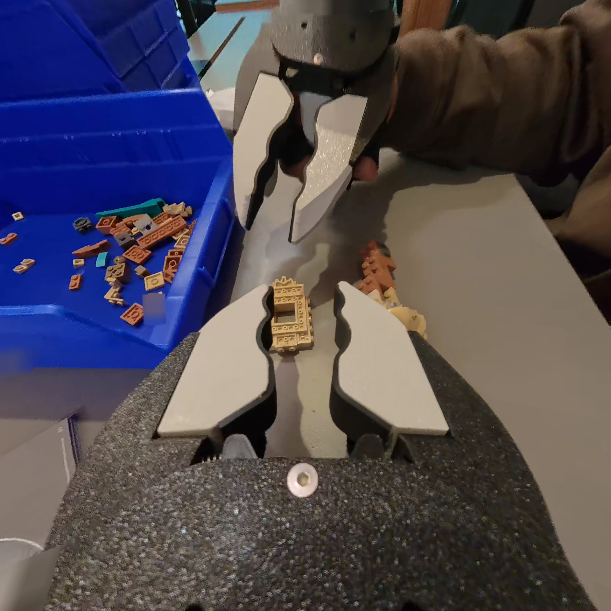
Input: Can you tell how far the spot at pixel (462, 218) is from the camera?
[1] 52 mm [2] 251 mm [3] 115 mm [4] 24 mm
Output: 2
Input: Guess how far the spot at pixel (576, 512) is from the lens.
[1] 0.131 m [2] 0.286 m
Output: 1
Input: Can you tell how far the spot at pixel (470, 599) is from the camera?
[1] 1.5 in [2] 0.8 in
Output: 1
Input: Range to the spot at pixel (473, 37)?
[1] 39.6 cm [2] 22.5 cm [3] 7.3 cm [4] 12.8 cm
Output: 2
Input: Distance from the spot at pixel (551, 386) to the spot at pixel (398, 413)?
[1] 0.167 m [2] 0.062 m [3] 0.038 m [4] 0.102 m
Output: 1
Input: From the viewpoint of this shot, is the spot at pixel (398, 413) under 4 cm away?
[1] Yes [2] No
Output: 2
